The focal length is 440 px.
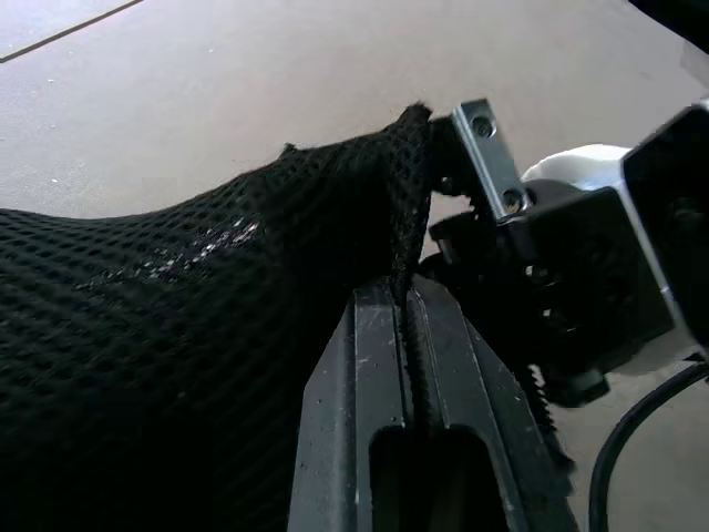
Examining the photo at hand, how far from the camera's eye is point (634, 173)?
10.1 centimetres

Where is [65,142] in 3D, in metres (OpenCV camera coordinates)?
(-0.108, -0.047, 0.160)

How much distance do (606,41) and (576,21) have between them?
1.25 inches

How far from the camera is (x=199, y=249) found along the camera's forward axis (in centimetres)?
9.7

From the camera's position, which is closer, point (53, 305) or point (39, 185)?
point (53, 305)

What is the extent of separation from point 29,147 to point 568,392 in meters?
0.195

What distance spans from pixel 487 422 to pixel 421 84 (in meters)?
0.234

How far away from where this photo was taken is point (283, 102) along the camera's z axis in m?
0.208

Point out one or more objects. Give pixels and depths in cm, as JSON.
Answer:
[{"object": "black drawstring pouch", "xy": [167, 333], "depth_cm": 9.1}]

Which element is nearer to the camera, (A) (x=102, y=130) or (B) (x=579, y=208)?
(B) (x=579, y=208)

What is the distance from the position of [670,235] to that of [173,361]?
113mm

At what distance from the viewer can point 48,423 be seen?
8.8cm

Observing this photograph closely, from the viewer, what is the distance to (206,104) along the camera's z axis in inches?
7.56

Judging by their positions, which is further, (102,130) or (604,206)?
(102,130)

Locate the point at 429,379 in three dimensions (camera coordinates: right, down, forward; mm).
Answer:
(11, 17, 65)

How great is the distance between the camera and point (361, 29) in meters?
0.264

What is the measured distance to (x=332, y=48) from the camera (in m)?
0.244

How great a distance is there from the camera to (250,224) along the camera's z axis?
0.095 m
